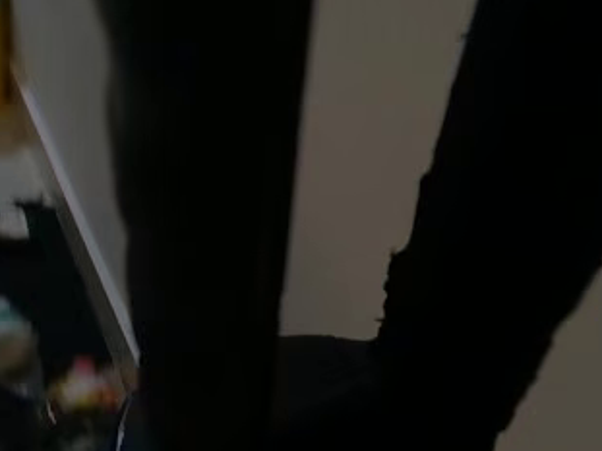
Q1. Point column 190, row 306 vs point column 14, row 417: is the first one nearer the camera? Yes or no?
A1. yes

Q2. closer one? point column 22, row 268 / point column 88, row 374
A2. point column 88, row 374

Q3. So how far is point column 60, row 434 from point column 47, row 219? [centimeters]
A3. 26cm

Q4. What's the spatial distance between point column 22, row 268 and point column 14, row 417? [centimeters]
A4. 16cm

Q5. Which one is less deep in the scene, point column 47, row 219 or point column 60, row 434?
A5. point column 60, row 434

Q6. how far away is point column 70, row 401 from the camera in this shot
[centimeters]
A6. 52cm

